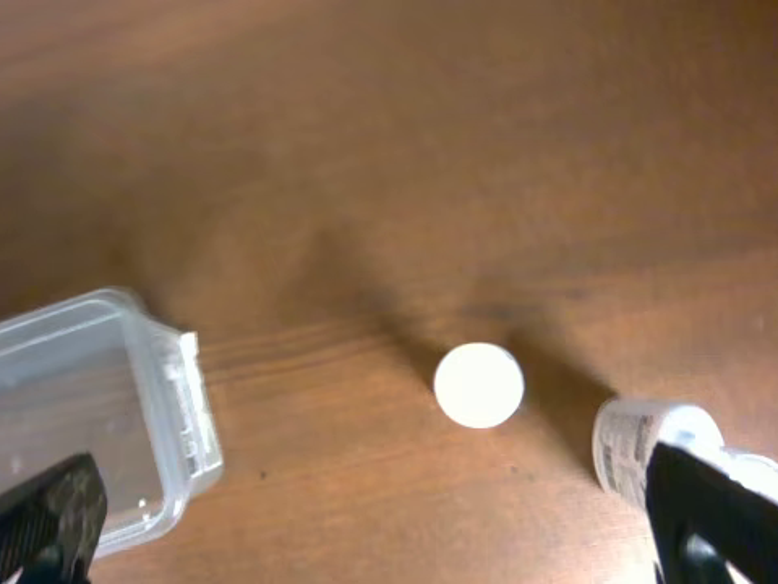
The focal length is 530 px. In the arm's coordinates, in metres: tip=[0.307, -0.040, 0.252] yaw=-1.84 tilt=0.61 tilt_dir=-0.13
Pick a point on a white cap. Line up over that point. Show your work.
White cap: pixel (478, 378)
Spot straight below the gripper: (394, 412)
Error right in the image ≈ 0.039 m
Error up in the image ≈ 0.020 m
Image right, in the arm's axes = (cos(yaw), sin(yaw)) = (cos(-1.84), sin(-1.84)) = (-0.266, -0.964)
Image up, in the arm's axes = (-sin(yaw), cos(yaw)) = (0.964, -0.266)
Move = error right · image right + error up · image up = 0.039 · (-0.266, -0.964) + 0.020 · (0.964, -0.266) = (0.009, -0.043) m
New position = tip + move = (0.307, -0.040) + (0.009, -0.043) = (0.316, -0.083) m
Length of the move = √(0.009² + (-0.043)²) = 0.044 m
Lined up already (within 0.02 m)? 0.044 ≥ 0.02, so no
